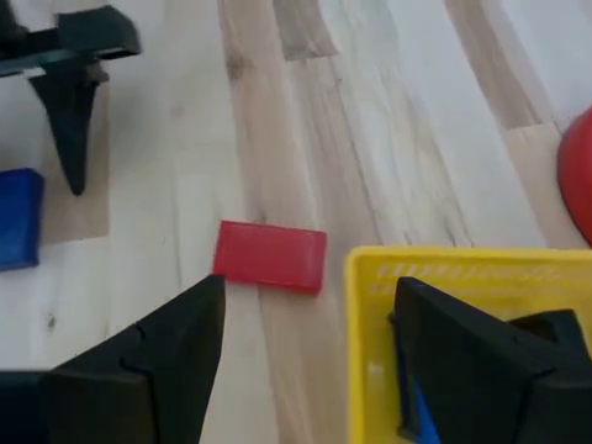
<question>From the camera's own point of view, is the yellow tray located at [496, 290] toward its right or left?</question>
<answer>Right.</answer>
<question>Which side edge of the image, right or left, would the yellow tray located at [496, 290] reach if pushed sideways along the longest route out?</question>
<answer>Left.</answer>
